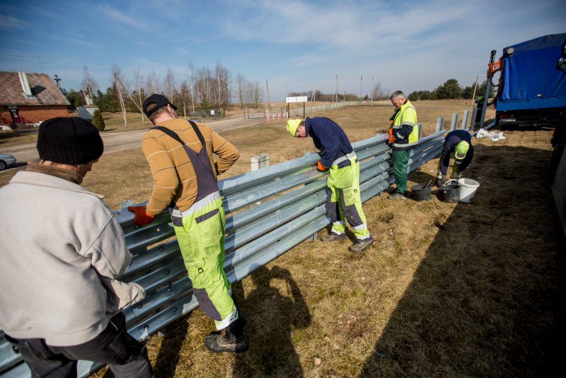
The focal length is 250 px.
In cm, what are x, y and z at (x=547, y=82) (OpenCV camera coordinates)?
(1070, -429, 1031)

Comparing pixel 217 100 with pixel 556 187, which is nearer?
pixel 556 187

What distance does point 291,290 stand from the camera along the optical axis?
121 inches

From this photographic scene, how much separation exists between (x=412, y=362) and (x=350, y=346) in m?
0.53

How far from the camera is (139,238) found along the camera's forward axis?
2.06 m

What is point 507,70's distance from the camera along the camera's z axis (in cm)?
1086

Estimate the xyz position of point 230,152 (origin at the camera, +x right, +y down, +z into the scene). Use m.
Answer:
(-0.50, -0.35, 2.42)

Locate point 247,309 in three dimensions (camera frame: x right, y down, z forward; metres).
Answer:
(-0.40, 1.34, 2.83)

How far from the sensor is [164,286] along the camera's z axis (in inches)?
95.2

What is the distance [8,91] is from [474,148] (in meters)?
47.4

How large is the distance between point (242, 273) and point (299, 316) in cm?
80

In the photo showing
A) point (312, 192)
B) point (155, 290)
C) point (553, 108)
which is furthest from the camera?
point (553, 108)

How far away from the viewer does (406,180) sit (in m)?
5.32

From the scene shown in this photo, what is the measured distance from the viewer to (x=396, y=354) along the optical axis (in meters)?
2.29

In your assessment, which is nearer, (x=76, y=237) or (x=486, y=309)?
(x=76, y=237)

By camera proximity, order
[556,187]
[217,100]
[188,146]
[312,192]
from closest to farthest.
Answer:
[188,146] < [312,192] < [556,187] < [217,100]

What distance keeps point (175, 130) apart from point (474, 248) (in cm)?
421

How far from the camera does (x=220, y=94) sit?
181 feet

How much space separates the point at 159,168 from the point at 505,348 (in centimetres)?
331

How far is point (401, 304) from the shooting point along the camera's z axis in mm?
2812

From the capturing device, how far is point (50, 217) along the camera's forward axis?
118cm

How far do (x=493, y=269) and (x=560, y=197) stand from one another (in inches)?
102

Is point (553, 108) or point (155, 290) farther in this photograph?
point (553, 108)
